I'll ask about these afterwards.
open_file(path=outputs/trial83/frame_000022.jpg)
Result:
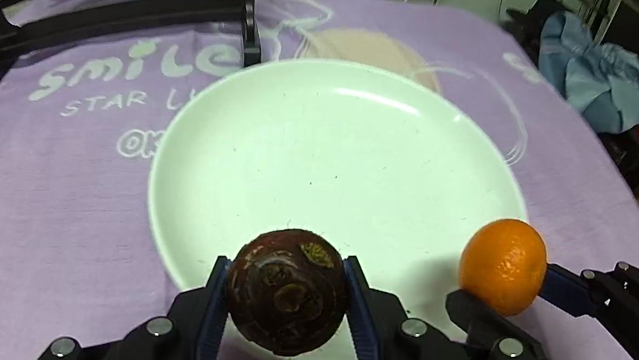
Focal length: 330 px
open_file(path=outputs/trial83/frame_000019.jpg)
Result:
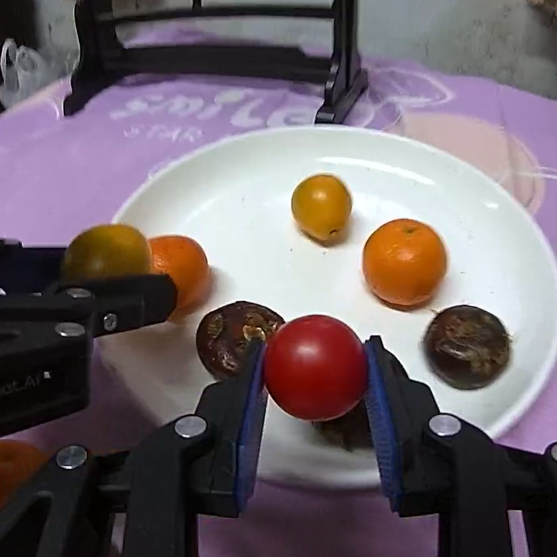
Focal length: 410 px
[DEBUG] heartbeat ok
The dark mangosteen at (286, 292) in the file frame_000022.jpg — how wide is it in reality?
around 38 millimetres
